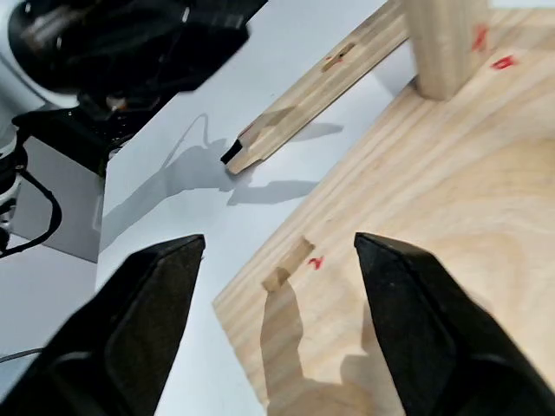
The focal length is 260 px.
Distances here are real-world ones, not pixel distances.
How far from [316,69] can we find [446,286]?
0.750 feet

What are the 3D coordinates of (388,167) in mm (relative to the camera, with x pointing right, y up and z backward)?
(61, 31, -145)

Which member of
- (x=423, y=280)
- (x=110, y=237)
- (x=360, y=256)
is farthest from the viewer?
(x=110, y=237)

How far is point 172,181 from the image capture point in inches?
13.07

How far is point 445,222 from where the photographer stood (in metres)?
0.116

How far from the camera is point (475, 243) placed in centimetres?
10.7

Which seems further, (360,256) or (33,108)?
(33,108)

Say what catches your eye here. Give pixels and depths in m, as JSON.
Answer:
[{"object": "board", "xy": [415, 217], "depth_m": 0.124}]

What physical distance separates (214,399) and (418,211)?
0.158m

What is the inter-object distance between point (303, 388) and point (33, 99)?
216 millimetres

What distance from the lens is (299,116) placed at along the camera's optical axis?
0.237m

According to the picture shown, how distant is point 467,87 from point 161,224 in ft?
0.954

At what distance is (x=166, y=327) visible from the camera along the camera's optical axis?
0.071 m

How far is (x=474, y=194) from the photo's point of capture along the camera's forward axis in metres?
0.114

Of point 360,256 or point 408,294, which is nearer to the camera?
point 408,294

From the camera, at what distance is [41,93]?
5.74 inches

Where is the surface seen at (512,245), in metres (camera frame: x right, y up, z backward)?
(0.089, -0.008, -0.100)

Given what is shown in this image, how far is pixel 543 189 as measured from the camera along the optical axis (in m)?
0.101
